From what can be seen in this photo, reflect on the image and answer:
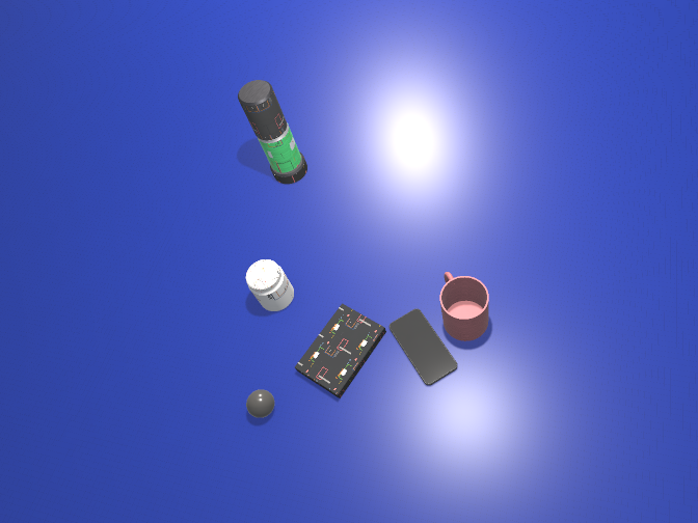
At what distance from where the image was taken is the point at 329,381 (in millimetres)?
1077

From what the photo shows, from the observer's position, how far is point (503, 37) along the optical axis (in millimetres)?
1495

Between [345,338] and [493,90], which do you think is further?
[493,90]

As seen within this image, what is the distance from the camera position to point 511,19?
1.526 metres

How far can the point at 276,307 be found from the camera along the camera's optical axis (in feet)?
3.890

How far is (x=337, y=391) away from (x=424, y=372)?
167 mm

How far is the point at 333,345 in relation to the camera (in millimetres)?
1113

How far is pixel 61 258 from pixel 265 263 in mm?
567

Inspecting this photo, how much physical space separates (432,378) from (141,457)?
0.567 meters

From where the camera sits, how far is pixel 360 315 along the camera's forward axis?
1.133 metres

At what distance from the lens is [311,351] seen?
3.663ft

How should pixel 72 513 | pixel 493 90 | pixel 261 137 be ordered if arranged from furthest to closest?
1. pixel 493 90
2. pixel 261 137
3. pixel 72 513

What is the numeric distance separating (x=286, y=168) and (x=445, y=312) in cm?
54.1

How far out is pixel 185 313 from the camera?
1248 millimetres

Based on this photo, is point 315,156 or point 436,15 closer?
point 315,156

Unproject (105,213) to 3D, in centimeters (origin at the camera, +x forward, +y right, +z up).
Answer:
(144.7, -59.7, 11.9)

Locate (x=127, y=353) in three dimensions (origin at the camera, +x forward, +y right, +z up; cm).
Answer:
(122.6, -46.2, -19.2)
